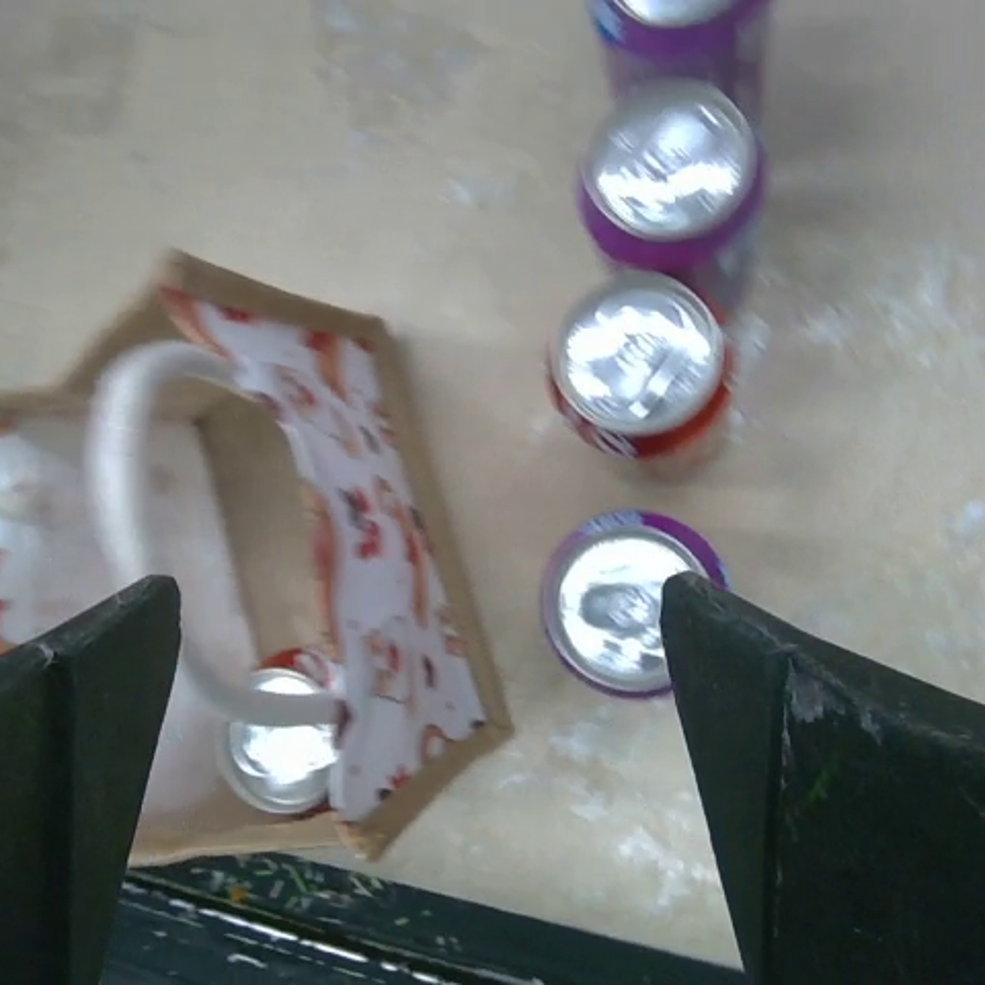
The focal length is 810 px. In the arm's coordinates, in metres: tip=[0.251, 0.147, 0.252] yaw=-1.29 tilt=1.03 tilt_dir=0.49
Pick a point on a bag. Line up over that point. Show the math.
Bag: at (374, 516)
Going straight down, the gripper lands at: (556, 587)
Gap right in the picture ≈ -0.073 m
Gap up in the picture ≈ 0.028 m
Picture right, in the arm's axes = (cos(yaw), sin(yaw)) = (cos(-1.29), sin(-1.29)) = (0.277, -0.961)
Picture up, in the arm's axes = (-sin(yaw), cos(yaw)) = (0.961, 0.277)
Move = gap right · picture right + gap up · picture up = -0.073 · (0.277, -0.961) + 0.028 · (0.961, 0.277) = (0.007, 0.078) m
New position = tip + move = (0.251, 0.147) + (0.007, 0.078) = (0.258, 0.225) m
Distance to move = √(0.007² + 0.078²) = 0.078 m
Lined up before the move (within 0.02 m)? 0.078 ≥ 0.02, so no
